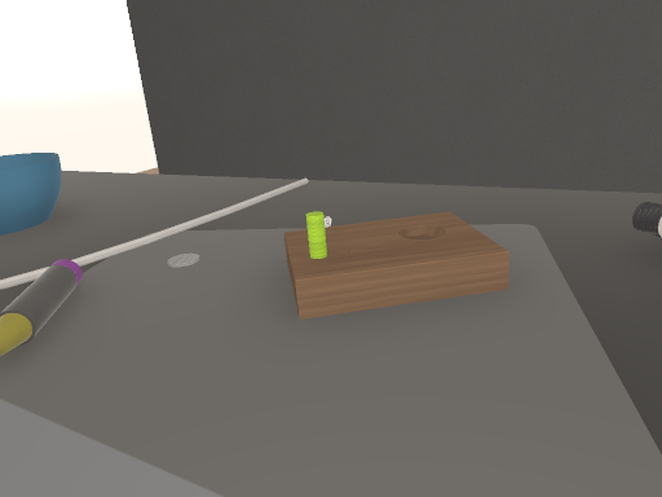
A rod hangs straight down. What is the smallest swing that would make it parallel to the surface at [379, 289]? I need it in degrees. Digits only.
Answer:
0
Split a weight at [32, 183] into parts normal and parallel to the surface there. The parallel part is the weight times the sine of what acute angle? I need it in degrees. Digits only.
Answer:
80
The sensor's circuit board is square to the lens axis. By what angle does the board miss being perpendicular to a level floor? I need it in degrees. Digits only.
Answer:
19
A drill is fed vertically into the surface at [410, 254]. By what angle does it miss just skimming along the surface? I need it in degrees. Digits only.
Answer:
90
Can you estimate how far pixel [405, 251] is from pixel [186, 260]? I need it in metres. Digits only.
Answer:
0.144
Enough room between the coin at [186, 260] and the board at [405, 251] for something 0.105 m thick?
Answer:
No.
